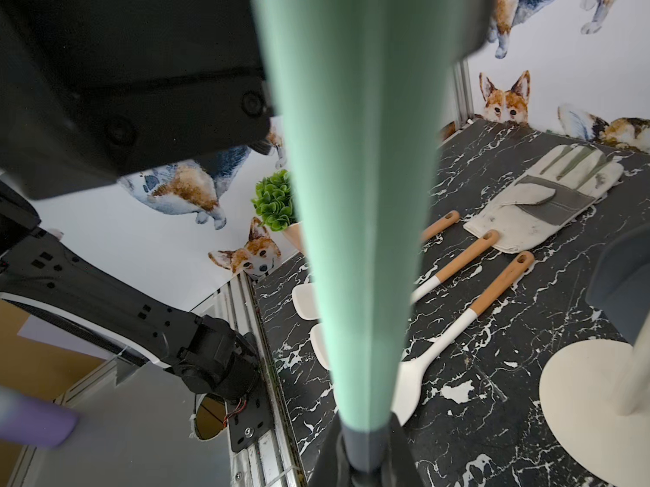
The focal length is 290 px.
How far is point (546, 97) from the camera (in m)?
0.600
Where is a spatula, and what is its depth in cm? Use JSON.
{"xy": [413, 368], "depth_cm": 39.7}
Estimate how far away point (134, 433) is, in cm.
54.2
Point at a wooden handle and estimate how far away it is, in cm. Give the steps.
Pixel: (525, 259)
Opposite edges: (475, 312), (530, 253)
Size in pixels = sqrt((530 - 475)^2 + (312 - 253)^2) = 81 px
Physical size: about 12.3 cm
Distance from the camera = focal length * physical size / size in pixels = 290 * 12.3 / 81 = 44.0 cm
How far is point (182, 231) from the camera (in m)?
0.658
